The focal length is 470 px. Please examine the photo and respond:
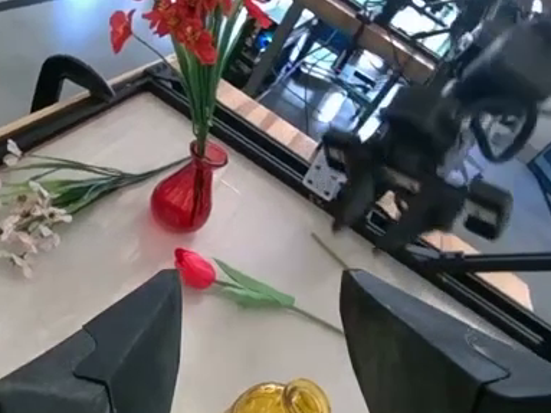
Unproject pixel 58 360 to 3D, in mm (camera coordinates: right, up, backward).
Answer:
(-30, -22, -61)

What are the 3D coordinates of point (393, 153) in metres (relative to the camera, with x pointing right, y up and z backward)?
(0.109, 0.050, -0.455)

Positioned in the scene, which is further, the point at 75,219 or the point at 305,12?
the point at 305,12

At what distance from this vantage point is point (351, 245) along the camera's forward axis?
696 millimetres

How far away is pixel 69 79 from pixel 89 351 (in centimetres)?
62.0

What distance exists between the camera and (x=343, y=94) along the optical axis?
3.546 meters

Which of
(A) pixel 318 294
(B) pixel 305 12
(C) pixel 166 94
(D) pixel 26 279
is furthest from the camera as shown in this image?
(B) pixel 305 12

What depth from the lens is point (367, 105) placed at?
3.461 metres

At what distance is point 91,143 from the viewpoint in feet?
1.828

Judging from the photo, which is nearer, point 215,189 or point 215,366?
point 215,366

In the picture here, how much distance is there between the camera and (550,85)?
40.3cm

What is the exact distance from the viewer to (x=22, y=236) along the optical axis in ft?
1.260

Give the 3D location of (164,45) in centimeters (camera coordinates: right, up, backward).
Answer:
(-71.2, 103.0, -292.1)

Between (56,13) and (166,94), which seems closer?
(166,94)

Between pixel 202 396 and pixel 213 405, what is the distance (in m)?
0.013

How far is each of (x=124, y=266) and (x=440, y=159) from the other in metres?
0.315

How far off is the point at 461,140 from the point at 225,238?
0.916ft

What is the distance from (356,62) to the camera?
144.29 inches

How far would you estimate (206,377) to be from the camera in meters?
0.418

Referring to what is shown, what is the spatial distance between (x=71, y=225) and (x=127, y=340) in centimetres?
42.9

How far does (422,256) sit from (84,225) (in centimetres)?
49.9

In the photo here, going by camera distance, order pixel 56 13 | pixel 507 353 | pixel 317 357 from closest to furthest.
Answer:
pixel 507 353 < pixel 317 357 < pixel 56 13

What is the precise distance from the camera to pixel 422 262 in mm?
730
